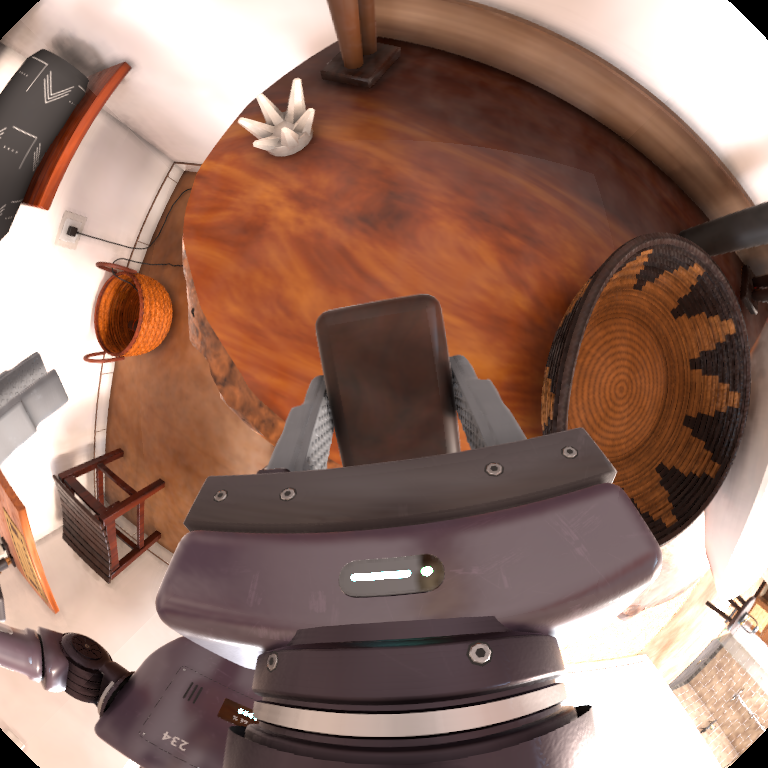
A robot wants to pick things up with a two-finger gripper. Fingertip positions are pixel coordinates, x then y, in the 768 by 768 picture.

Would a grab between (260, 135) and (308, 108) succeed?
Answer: No

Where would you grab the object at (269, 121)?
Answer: [[250, 143], [318, 101]]

